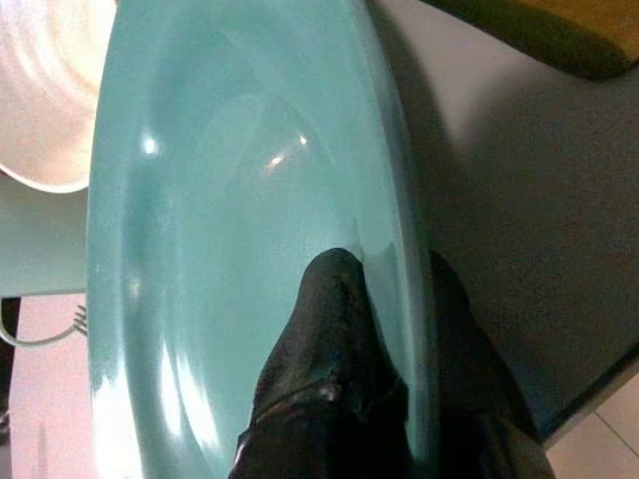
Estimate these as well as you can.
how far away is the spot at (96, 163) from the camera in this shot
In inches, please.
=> It's about 7.4in away.
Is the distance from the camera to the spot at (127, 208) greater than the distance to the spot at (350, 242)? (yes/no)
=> yes
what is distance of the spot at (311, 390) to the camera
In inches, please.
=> It's about 2.4in away.
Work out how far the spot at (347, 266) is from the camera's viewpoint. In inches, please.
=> 3.1in or so.
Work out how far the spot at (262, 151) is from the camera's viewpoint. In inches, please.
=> I'd estimate 5.1in.
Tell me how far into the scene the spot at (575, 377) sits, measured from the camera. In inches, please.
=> Roughly 3.0in.
